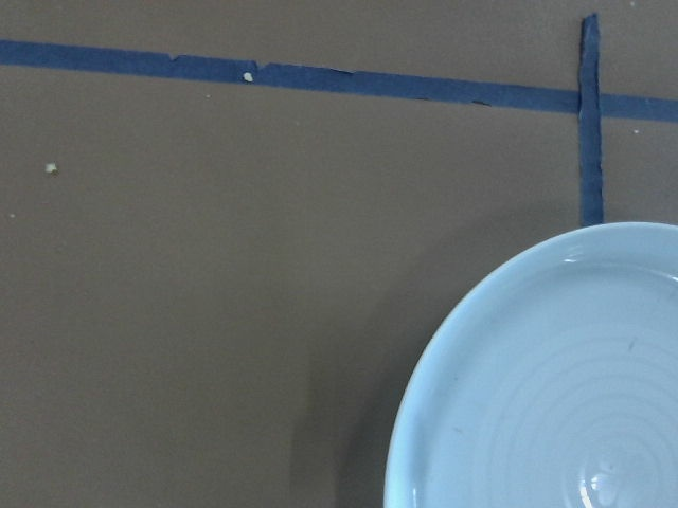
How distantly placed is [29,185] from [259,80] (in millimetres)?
88

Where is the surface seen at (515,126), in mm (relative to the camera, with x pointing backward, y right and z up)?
(-185, 66, 49)

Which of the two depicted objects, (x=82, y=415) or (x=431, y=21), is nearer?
(x=82, y=415)

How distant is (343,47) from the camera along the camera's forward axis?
0.184 m

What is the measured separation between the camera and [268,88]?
18.0cm

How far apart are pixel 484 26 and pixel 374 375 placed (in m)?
0.138

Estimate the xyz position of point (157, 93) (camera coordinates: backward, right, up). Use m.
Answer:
(-0.177, -0.065, 0.059)

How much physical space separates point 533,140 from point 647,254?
0.057 metres

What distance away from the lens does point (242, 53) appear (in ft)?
0.592

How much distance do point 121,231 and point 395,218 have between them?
96 mm

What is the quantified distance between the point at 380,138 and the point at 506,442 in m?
0.115

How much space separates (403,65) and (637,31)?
96 millimetres

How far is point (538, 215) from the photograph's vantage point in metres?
0.181

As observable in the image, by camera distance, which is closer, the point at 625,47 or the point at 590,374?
the point at 590,374

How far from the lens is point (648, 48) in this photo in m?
0.193

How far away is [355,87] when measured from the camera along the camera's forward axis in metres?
0.182

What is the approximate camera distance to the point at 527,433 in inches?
6.62

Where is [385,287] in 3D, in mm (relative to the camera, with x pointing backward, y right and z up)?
(-174, 16, -11)

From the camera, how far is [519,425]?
0.168 m

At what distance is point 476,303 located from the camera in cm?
16.6
